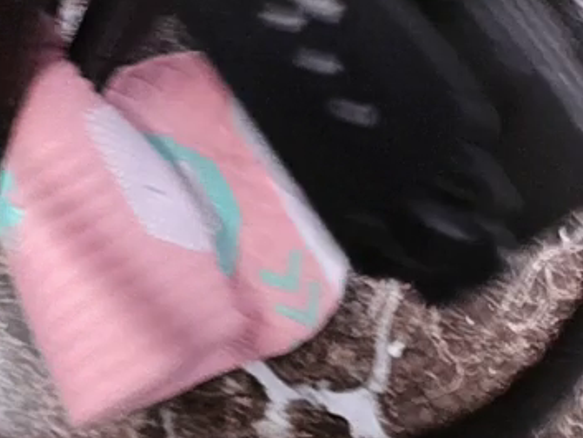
Looking at this photo, what's the depth of point x=478, y=356?
Close to 18.3 cm.

Can you tell how far point x=80, y=412 is from the camera?
I'd estimate 10.5 cm.

Judging by depth only, is point x=66, y=336 nearer to the viewer than point x=30, y=407?
yes

For this image, is the camera closer to point x=240, y=47 or not, when compared with point x=66, y=313?
yes

Camera-to-point x=78, y=362 range?
10.4 cm or so.

